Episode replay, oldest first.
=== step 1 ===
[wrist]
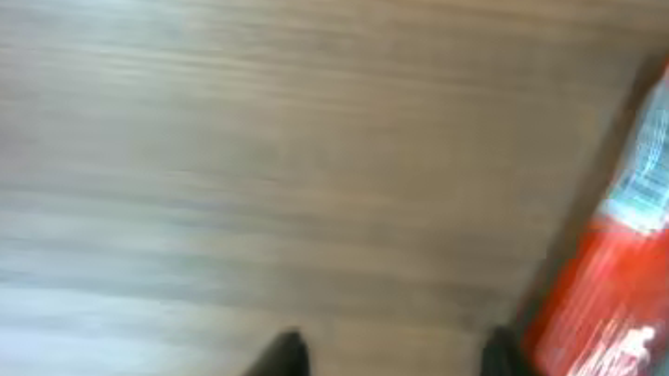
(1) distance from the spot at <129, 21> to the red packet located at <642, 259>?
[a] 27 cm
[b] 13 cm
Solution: b
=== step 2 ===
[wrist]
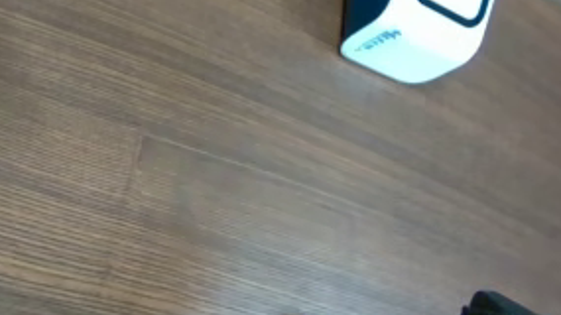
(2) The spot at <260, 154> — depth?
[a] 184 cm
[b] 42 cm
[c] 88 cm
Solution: b
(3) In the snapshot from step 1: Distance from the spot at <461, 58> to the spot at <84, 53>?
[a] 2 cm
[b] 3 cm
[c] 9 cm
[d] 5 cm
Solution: c
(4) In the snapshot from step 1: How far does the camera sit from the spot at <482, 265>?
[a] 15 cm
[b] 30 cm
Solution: a
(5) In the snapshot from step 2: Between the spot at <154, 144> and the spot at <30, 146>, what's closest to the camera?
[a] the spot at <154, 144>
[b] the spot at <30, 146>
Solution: b
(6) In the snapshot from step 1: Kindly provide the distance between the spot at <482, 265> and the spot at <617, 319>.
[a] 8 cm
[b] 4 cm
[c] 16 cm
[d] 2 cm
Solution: b
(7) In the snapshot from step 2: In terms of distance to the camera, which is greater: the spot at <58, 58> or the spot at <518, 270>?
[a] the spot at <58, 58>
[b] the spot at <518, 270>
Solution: b
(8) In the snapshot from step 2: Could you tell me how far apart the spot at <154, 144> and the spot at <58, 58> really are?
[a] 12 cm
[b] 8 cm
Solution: b
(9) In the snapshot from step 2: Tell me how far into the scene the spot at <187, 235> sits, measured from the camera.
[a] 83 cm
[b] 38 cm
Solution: b
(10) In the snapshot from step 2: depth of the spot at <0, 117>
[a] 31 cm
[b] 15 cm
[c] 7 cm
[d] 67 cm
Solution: a
